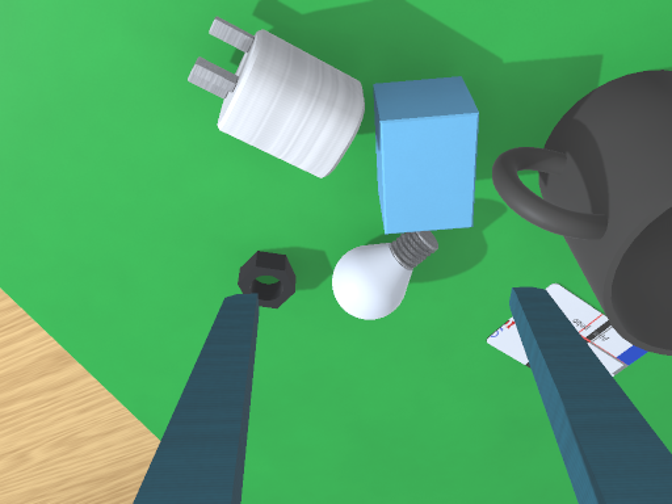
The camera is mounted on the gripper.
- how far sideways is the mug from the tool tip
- right: 0.099 meters
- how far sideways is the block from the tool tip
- right: 0.032 meters
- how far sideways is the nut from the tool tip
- left: 0.037 meters
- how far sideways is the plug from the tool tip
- left: 0.024 meters
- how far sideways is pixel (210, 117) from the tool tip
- left: 0.059 meters
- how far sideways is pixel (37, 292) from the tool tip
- left: 0.162 meters
